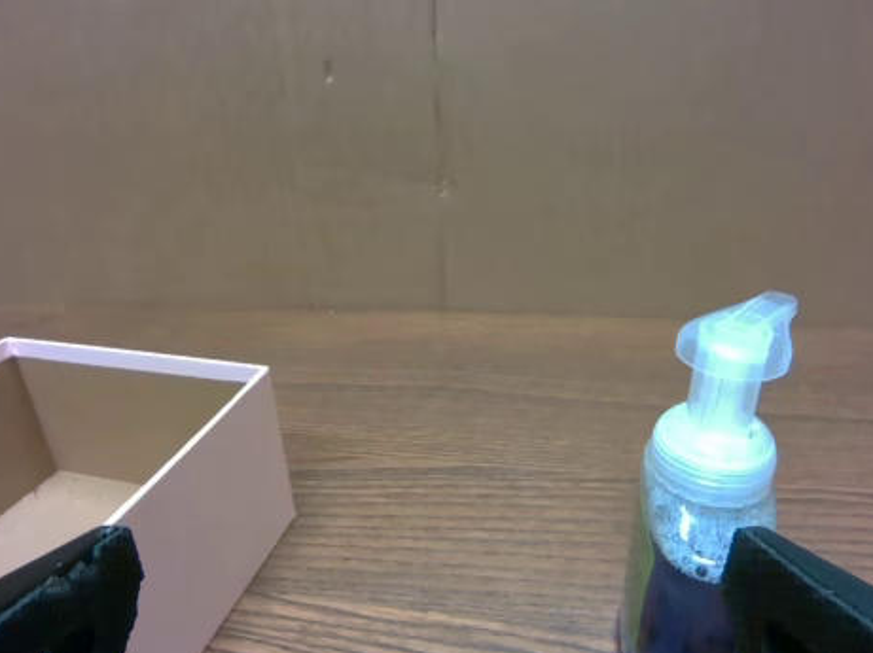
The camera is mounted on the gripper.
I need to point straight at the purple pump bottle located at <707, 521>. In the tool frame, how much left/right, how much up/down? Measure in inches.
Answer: Right by 3.7in and down by 2.6in
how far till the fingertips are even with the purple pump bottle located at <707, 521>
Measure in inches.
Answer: About 3.4in
